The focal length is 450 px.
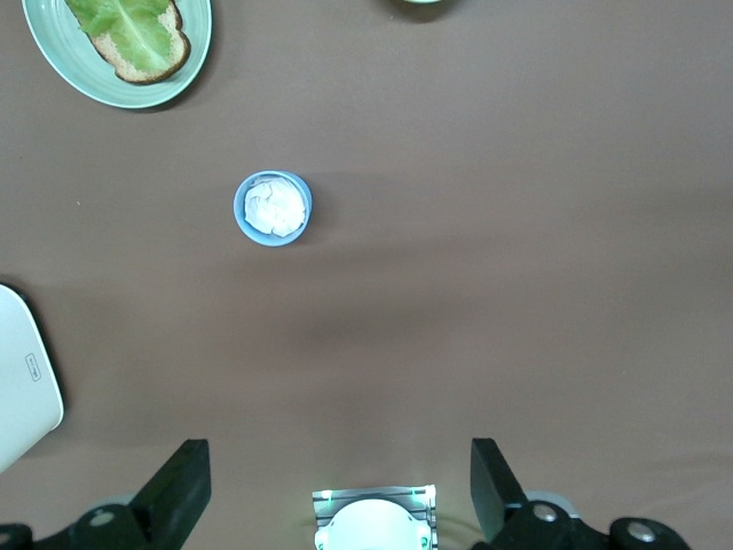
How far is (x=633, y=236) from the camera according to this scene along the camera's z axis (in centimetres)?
58.2

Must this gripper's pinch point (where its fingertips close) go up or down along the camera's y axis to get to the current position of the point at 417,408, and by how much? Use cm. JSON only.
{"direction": "down", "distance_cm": 12.8}

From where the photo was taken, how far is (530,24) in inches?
19.87

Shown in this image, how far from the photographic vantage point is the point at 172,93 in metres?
0.50

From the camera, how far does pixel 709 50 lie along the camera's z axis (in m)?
0.52

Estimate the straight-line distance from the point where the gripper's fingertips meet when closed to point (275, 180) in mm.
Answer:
373

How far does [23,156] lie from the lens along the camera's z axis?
1.775 ft

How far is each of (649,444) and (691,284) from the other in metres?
0.26

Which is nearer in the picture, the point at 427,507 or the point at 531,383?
the point at 531,383

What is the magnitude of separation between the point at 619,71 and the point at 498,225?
0.22 metres

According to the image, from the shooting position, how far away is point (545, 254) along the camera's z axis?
23.16 inches

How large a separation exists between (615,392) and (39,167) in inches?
33.03

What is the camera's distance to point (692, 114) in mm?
537

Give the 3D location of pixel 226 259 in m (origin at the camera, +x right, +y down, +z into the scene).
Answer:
(-0.190, -0.027, 0.585)

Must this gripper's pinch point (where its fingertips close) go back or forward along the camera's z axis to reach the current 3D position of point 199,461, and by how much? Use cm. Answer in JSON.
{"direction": "back", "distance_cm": 2.1}

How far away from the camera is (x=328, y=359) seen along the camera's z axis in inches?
24.84

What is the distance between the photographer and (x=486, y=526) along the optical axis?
0.13 meters

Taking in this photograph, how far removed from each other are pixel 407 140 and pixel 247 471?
54.5cm

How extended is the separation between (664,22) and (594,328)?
382 mm

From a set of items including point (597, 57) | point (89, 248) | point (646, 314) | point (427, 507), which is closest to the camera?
point (597, 57)

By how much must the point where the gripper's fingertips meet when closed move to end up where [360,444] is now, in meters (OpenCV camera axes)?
(-0.005, 0.187, 0.511)

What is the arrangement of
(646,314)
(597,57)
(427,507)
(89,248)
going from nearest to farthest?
(597,57)
(89,248)
(646,314)
(427,507)

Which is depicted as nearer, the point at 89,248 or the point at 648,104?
the point at 648,104

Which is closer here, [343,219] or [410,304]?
[343,219]

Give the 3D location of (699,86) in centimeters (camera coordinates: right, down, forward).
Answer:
(39.4, -23.2, 52.7)

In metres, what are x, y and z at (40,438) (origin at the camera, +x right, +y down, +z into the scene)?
(-0.454, 0.218, 0.606)

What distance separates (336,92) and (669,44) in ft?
1.29
